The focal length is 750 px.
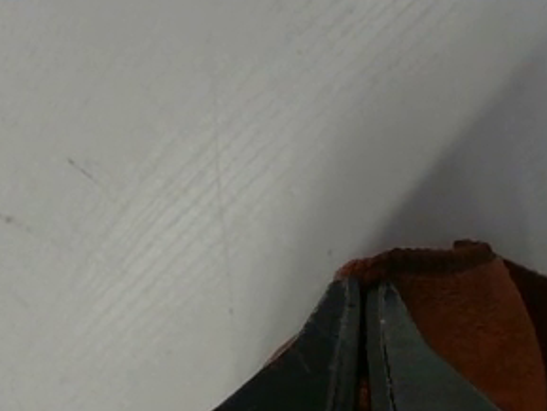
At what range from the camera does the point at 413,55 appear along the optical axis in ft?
0.751

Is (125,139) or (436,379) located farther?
(125,139)

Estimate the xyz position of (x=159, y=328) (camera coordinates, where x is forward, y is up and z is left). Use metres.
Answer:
(0.303, -0.049, 0.044)

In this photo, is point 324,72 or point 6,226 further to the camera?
point 6,226

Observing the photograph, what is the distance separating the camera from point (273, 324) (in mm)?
286

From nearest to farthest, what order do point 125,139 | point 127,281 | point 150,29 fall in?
1. point 150,29
2. point 125,139
3. point 127,281

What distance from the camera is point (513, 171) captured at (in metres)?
0.233

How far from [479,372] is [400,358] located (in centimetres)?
14.3

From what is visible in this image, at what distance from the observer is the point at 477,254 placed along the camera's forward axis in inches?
9.19

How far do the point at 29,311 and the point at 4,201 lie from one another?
0.162 feet

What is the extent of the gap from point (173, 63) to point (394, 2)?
78 millimetres

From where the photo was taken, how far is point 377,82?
0.236m

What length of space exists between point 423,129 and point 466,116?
0.048ft

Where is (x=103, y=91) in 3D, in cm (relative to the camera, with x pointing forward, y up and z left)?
(26.9, 3.9, 5.8)

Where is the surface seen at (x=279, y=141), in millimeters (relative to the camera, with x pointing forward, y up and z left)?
(255, 22, -3)

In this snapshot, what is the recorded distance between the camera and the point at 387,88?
0.773 feet

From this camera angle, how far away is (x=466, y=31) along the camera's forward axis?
0.725 ft

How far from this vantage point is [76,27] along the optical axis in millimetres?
262

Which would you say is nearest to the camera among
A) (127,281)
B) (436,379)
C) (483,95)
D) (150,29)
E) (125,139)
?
(436,379)

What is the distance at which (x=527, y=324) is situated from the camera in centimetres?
24.2

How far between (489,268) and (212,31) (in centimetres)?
11.8

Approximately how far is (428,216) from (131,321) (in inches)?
5.12

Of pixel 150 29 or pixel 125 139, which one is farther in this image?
pixel 125 139
